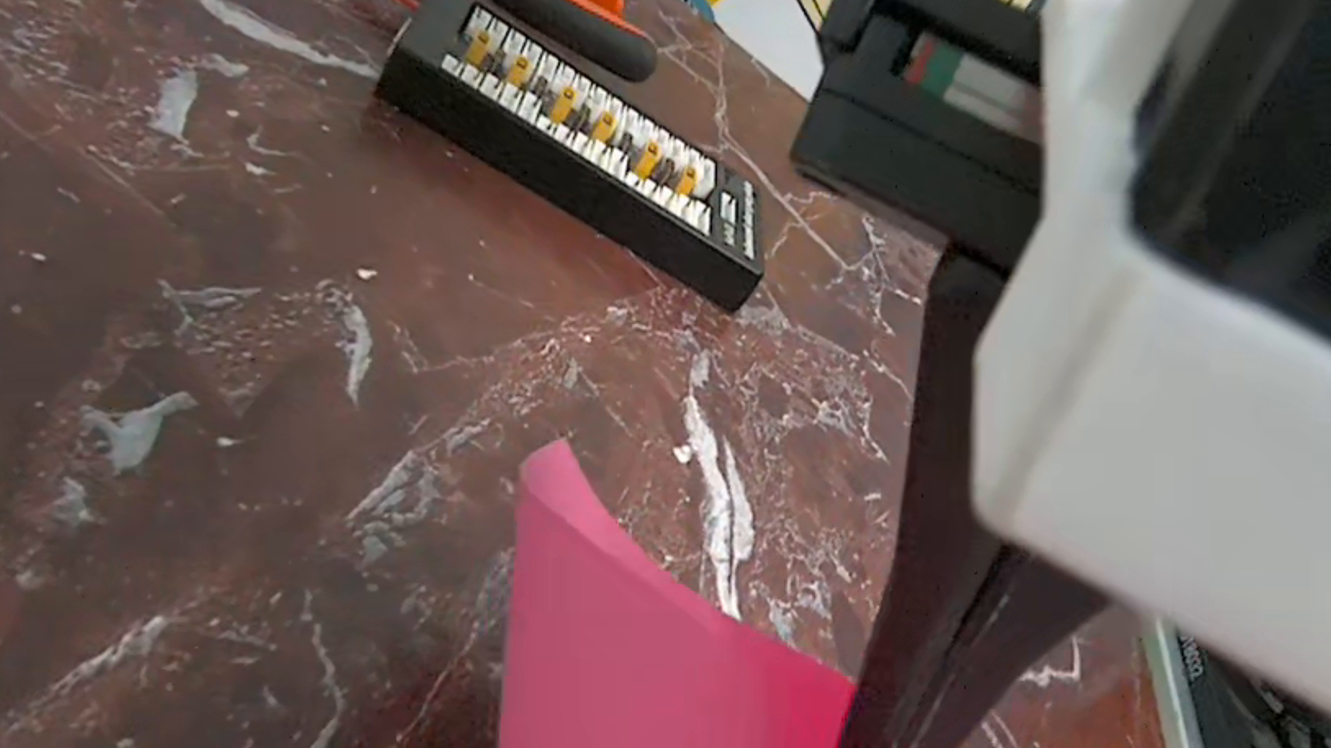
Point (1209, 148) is 17 cm above the work surface.
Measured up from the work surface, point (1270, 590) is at 16 cm.
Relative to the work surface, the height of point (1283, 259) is 17 cm.
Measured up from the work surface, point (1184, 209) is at 17 cm.
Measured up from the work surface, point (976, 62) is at 16 cm.
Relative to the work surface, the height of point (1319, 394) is 17 cm.
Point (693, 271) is 0 cm above the work surface.
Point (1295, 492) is 16 cm above the work surface.
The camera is 18 cm above the work surface.
